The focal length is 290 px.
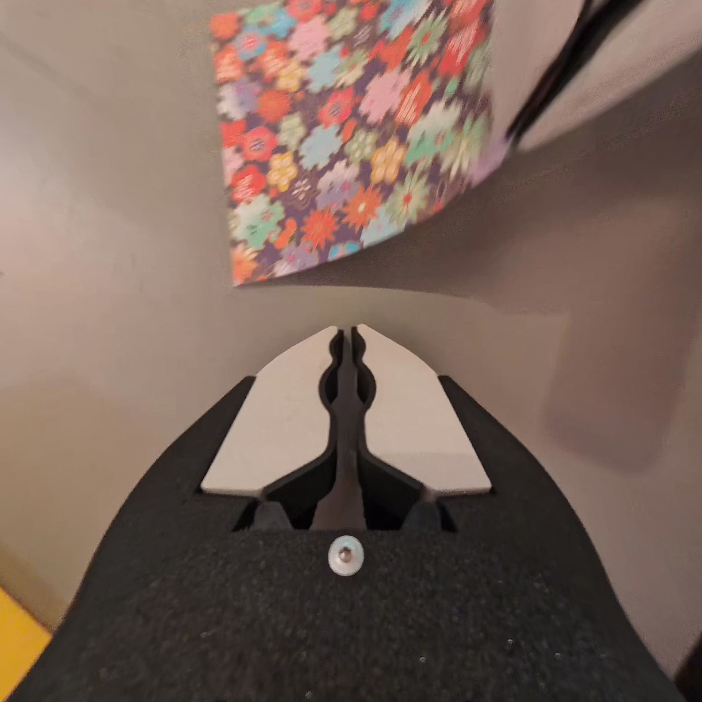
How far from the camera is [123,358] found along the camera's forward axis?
15.9 centimetres

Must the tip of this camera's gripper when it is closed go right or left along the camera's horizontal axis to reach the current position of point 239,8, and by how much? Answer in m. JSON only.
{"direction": "left", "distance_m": 0.060}

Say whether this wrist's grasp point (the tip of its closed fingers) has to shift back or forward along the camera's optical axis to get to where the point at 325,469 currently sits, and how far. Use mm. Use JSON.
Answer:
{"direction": "back", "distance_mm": 73}

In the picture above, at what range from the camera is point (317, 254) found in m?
0.152

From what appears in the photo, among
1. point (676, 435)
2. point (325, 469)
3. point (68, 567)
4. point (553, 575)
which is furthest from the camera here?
point (68, 567)

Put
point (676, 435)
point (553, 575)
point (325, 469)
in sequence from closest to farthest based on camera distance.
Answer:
point (553, 575)
point (325, 469)
point (676, 435)

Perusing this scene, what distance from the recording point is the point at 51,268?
0.165 m

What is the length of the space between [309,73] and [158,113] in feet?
0.283

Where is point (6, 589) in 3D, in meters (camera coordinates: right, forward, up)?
(-0.185, 0.158, -0.128)

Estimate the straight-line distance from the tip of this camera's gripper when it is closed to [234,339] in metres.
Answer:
0.061

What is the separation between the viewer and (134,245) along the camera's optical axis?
16.2 centimetres

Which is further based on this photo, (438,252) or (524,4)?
(438,252)

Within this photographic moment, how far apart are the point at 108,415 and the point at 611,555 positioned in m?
0.256

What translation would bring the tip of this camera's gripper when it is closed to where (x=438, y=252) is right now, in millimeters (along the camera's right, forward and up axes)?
(45, 4, 39)

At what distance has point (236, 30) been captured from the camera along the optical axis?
0.530ft

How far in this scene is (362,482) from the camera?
0.075m

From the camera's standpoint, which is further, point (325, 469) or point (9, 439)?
point (9, 439)

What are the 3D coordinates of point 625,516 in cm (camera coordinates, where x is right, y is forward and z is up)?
(12.4, 13.3, -7.5)

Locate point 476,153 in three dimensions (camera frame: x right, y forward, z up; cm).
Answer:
(4.6, 10.7, 7.2)

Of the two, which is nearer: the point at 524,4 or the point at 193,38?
the point at 524,4

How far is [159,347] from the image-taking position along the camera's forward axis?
6.20 inches

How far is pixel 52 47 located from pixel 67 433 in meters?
0.222

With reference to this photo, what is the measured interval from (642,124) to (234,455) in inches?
8.84

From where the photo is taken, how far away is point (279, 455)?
0.229ft

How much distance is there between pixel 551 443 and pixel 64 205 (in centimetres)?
28.6

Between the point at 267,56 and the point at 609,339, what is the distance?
228 millimetres

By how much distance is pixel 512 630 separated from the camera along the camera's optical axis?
0.135 feet
